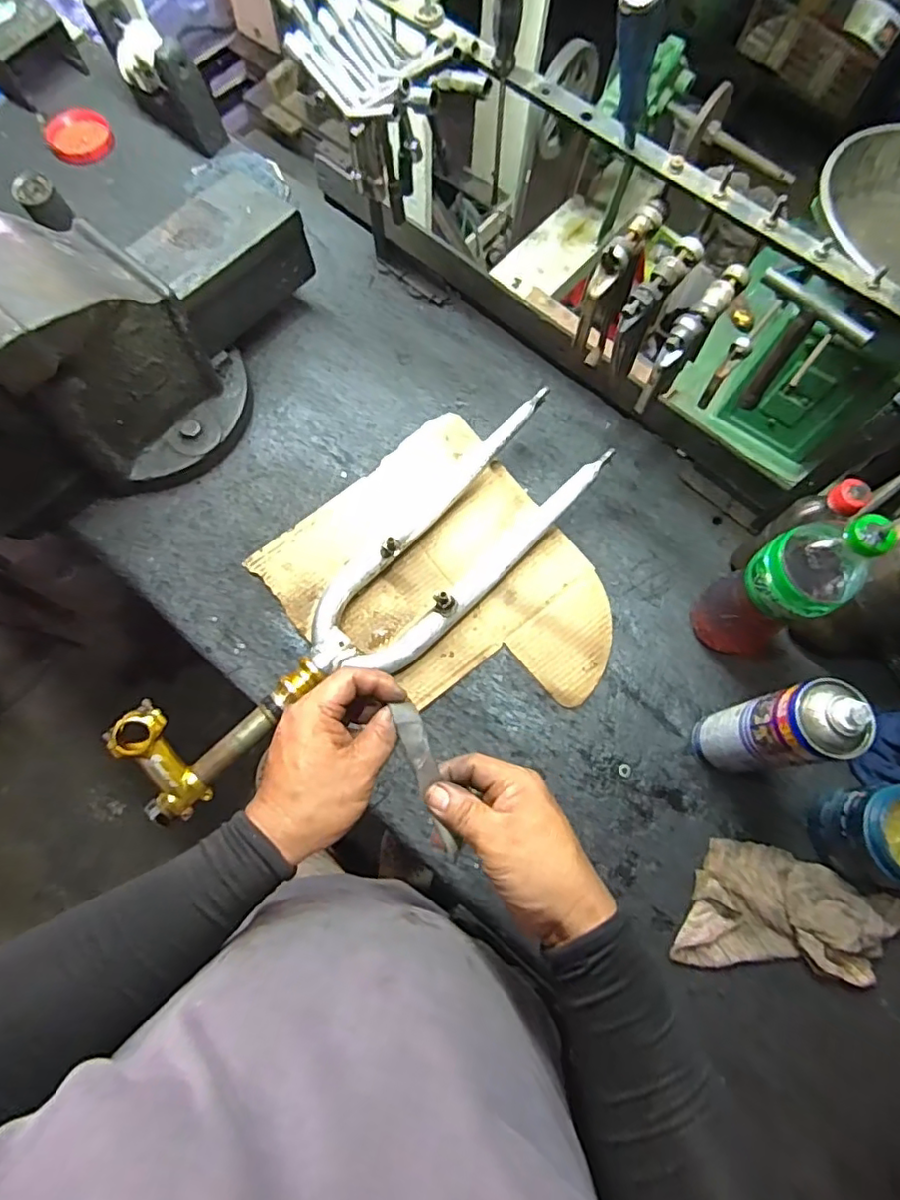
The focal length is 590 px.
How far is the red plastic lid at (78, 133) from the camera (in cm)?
89.4
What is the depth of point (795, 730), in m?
0.526
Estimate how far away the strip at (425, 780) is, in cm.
42.8
